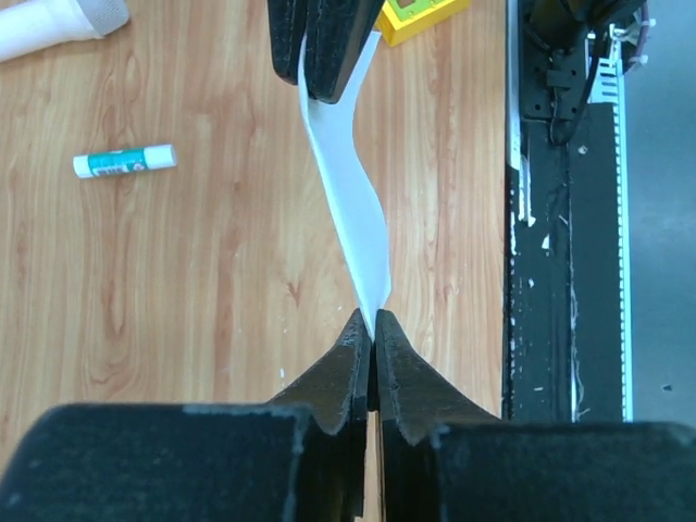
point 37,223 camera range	42.9 centimeters
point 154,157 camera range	42.4 centimeters
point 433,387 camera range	8.6 centimeters
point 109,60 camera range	44.5 centimeters
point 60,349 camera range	42.2 centimeters
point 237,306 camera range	43.7 centimeters
